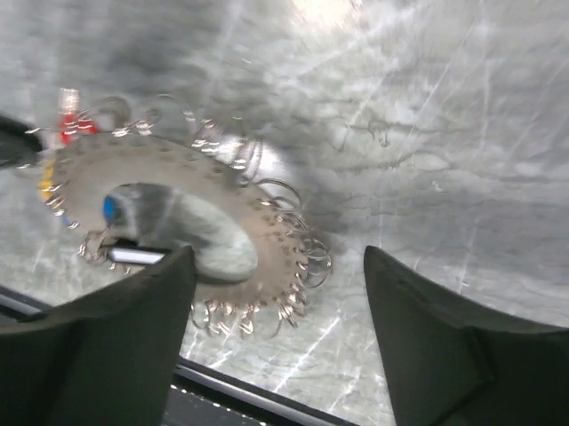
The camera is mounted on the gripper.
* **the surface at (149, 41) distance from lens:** 18 cm
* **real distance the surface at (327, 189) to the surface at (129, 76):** 13 cm
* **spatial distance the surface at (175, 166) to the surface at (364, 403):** 19 cm
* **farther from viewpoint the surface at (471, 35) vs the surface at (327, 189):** the surface at (327, 189)
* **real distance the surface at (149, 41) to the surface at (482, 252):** 20 cm
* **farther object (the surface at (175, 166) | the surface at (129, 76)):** the surface at (129, 76)
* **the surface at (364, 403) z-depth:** 23 cm
